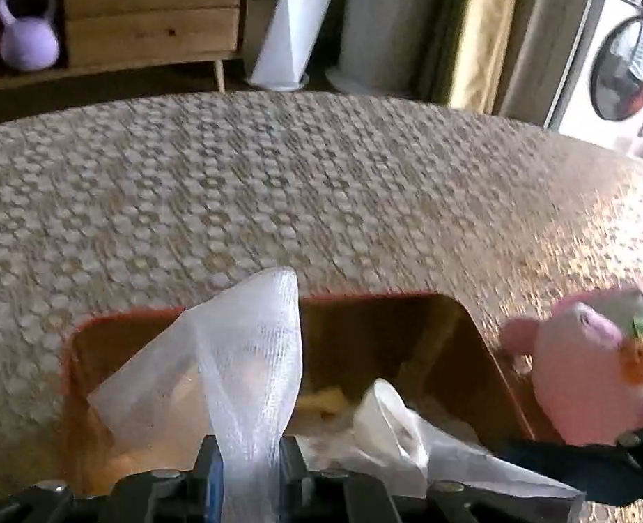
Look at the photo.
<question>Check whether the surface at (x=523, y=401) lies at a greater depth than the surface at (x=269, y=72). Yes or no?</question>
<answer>No</answer>
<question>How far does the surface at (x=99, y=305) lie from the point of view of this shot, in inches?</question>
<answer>Maybe 11.2 in.</answer>
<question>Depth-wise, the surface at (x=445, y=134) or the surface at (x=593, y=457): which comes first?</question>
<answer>The surface at (x=593, y=457) is nearer the lens.</answer>
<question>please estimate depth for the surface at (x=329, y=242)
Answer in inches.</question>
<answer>About 14.3 in from the camera.</answer>
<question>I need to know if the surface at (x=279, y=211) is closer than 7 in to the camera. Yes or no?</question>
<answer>No</answer>
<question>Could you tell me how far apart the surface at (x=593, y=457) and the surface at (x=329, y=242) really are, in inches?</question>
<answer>9.6 in</answer>
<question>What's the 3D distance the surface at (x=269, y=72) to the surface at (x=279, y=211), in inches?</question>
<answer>Roughly 54.9 in.</answer>
